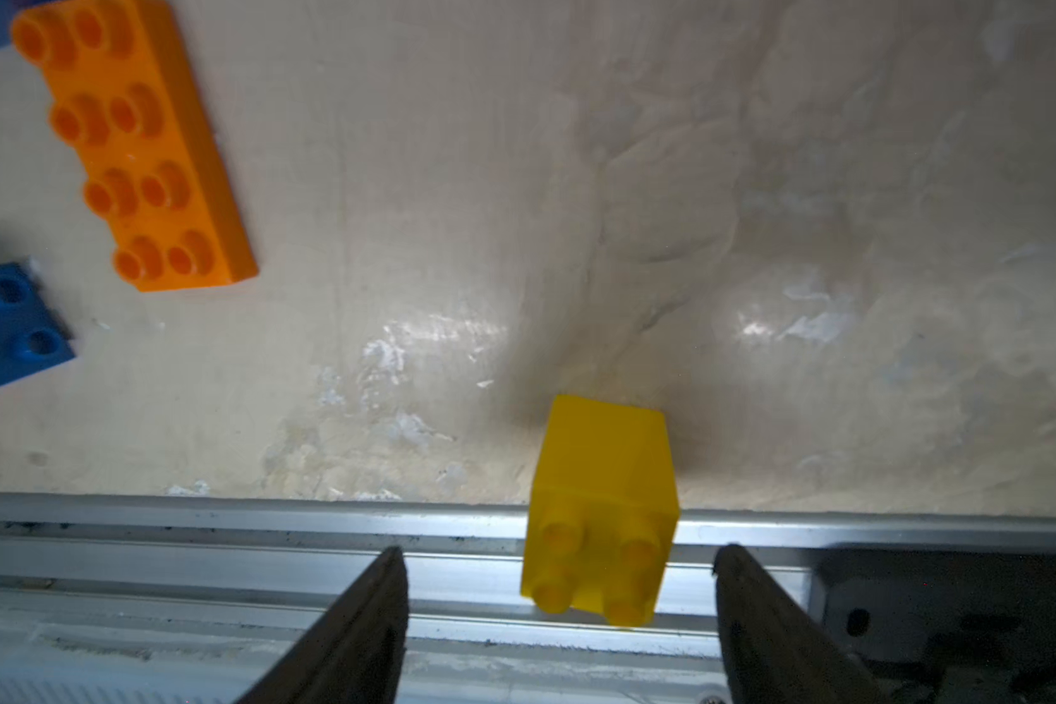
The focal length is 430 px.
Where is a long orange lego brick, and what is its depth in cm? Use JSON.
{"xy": [103, 42], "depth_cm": 9.8}
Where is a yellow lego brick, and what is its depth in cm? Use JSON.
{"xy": [605, 500], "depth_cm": 9.0}
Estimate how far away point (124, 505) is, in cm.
16.7
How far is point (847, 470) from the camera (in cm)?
12.3
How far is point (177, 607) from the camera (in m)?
0.18
